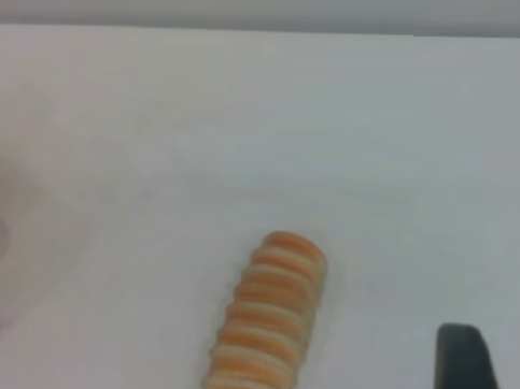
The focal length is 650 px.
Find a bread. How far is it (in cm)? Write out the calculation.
Location: (262, 343)
Endpoints: (226, 315), (308, 342)
Size in the image = √((308 − 226)² + (342 − 315)²) = 86 px
Actual size ≈ 6.2 cm
Depth = focal length × actual size / size in the image = 650 × 6.2 / 86 = 46.9 cm
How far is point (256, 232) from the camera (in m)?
0.548
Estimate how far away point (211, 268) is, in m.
0.526
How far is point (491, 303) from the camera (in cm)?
52.5
